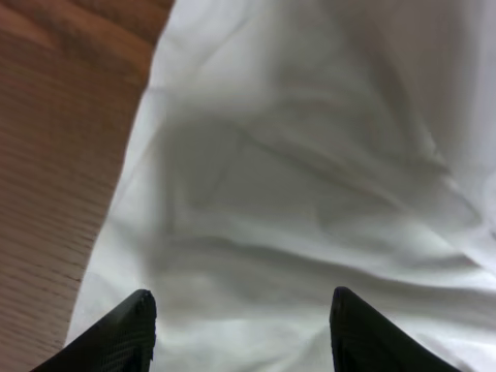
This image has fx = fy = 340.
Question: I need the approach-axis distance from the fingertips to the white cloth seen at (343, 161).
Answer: About 1.7 in along the axis.

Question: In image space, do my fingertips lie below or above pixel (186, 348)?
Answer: In the photo, the fingertips are above pixel (186, 348).

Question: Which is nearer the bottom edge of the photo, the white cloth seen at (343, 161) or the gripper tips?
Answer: The gripper tips are nearer the bottom of the photo than the white cloth seen at (343, 161).

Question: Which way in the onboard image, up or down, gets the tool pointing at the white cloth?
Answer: Up from the camera's view.

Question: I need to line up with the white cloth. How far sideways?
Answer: Close to 1.6 in to the right.

